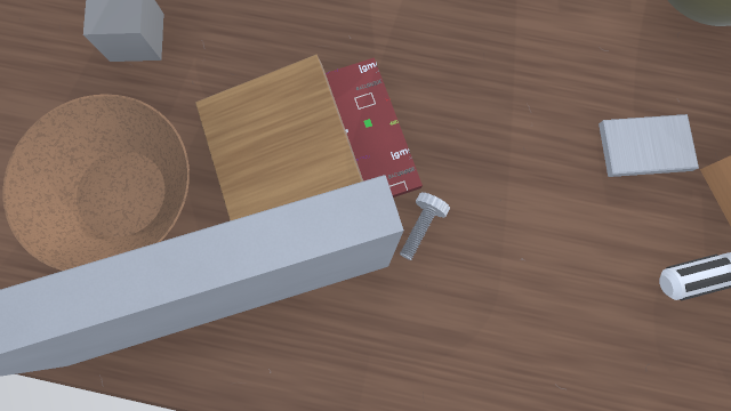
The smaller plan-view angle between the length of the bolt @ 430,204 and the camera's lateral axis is 62 deg.
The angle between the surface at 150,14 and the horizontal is 90 deg.
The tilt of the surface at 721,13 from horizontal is 73 deg.
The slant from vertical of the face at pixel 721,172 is 0 deg.
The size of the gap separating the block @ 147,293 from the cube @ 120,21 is 14.4 centimeters.
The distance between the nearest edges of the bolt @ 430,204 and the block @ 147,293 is 0.8 centimeters.
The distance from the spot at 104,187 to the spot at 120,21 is 9.6 centimeters.
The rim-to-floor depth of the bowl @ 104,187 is 2.9 centimeters.
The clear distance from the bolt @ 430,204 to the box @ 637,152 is 9.8 centimeters.
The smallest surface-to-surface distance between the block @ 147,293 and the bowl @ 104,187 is 1.6 centimeters.
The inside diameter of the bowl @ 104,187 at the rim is 9.6 centimeters.
